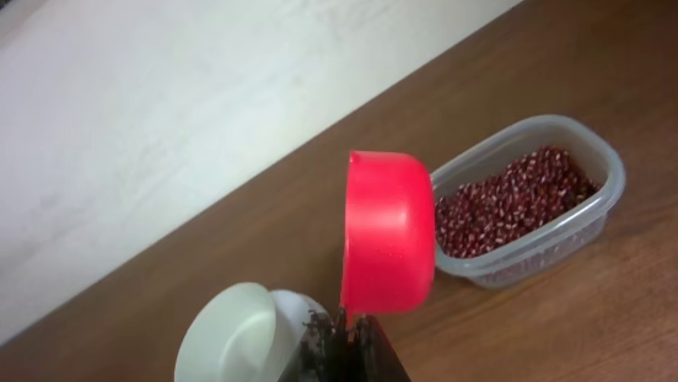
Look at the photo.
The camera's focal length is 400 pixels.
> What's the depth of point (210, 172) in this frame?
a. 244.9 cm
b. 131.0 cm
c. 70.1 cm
c. 70.1 cm
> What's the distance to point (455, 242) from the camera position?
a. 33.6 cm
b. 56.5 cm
a. 33.6 cm
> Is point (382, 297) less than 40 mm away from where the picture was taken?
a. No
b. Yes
a. No
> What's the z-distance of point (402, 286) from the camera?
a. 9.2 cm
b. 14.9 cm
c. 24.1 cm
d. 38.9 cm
a. 9.2 cm
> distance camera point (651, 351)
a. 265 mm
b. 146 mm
a. 265 mm
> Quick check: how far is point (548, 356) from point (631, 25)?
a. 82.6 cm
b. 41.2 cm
b. 41.2 cm
